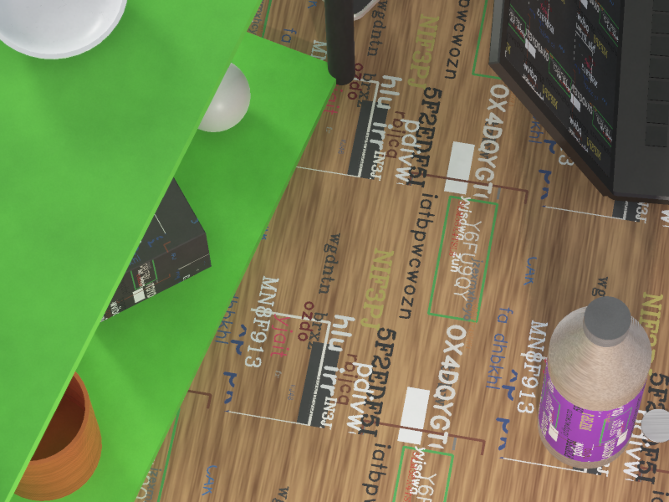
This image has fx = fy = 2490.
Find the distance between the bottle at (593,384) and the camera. 1.62 m.
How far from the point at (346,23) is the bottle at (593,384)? 0.35 m.
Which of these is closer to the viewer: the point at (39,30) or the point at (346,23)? The point at (39,30).
